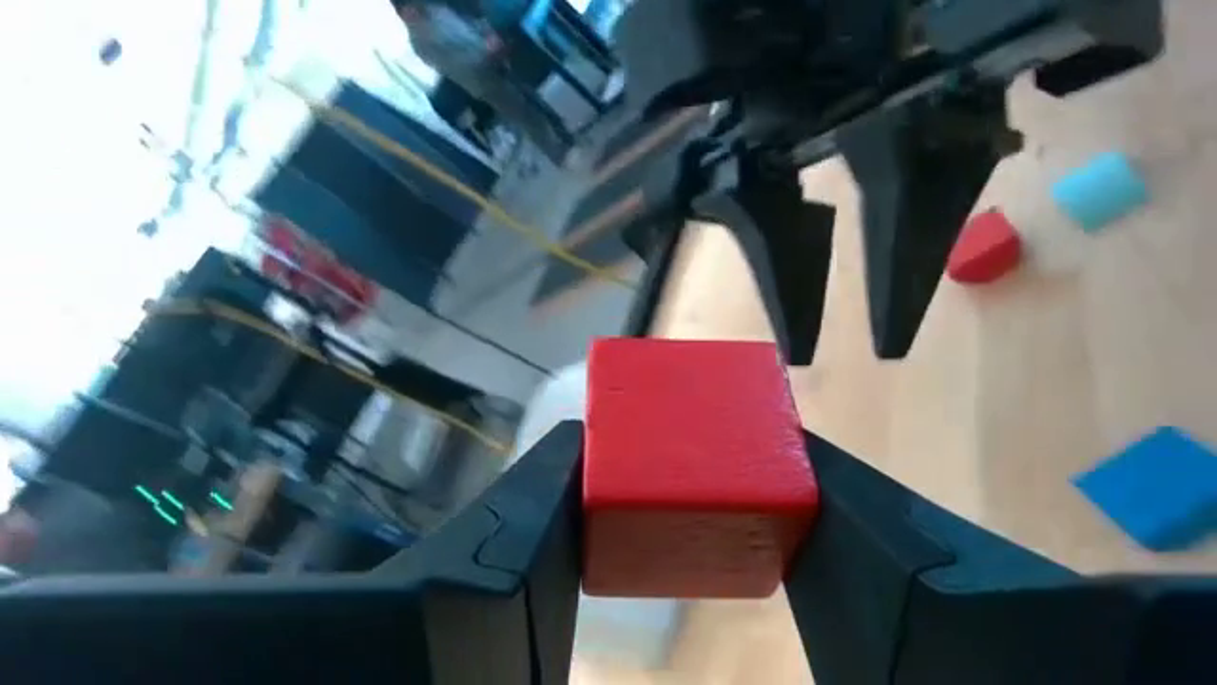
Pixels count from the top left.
If the picture were mirrored vertically, on which side of the pale blue block at 1100,191 would the red block at 698,478 show up, left or right?
left

Suppose the blue cube at 1151,486 gets carried past the red block at 698,478 to its far side. Would it go left or right across the image?
left

If the rule is 'grab the red block at 698,478 unless it is closer to the camera than the pale blue block at 1100,191', should the red block at 698,478 be grabbed?
no

